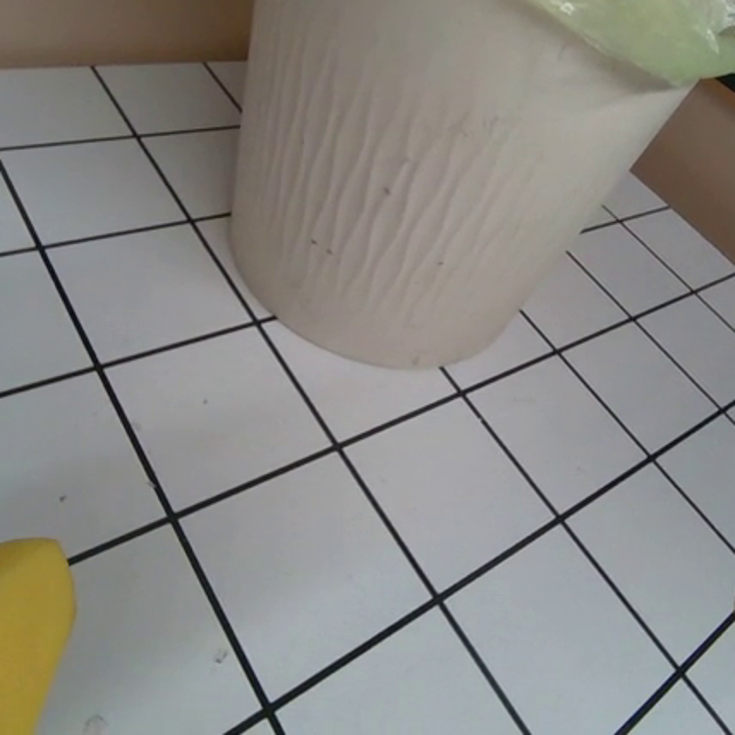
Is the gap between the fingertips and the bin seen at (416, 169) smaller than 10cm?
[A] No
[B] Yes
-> A
